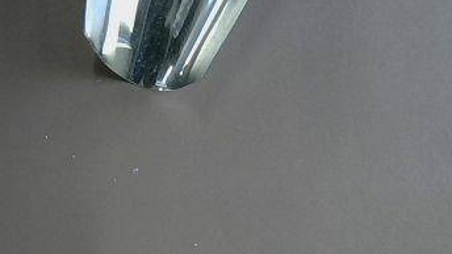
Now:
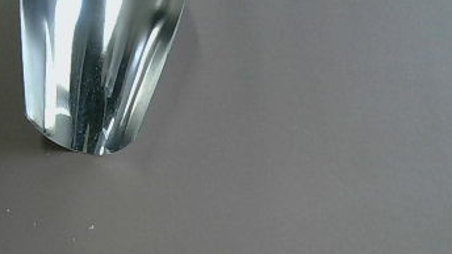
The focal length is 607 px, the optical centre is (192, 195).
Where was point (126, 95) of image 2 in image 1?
[199, 27]
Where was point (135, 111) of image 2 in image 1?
[207, 47]
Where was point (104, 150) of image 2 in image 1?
[163, 86]
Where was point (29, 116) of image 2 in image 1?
[86, 33]
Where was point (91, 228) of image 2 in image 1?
[135, 170]
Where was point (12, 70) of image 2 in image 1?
out of view
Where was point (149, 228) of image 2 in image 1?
[198, 180]
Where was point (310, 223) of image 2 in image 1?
[377, 202]
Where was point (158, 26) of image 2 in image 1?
out of view
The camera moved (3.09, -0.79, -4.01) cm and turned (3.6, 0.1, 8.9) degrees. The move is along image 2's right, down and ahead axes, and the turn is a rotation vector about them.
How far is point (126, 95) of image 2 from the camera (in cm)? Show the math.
Match in image 1: (199, 27)
Lens distortion: small
With the camera's turn undone = (199, 27) rotated by (-3.6, -0.1, -8.9) degrees = (175, 68)
Shift in x = 175 − 126 = 49 px
Pixels from centre = 175 − 192 = -17 px
Depth = (focal length × move right − pixels from centre × move ahead) / shift = (607 × 3.09 − (-17) × (-4.01)) / 49 = (1875.63 − 68.17) / 49 = 1807.46 / 49 = 36.9 cm
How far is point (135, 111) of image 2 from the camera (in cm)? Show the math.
Match in image 1: (207, 47)
Lens distortion: small
With the camera's turn undone = (207, 47) rotated by (-3.6, -0.1, -8.9) degrees = (186, 86)
Shift in x = 186 − 135 = 51 px
Pixels from centre = 186 − 192 = -6 px
Depth = (focal length × move right − pixels from centre × move ahead) / shift = (607 × 3.09 − (-6) × (-4.01)) / 51 = (1875.63 − 24.06) / 51 = 1851.57 / 51 = 36.3 cm
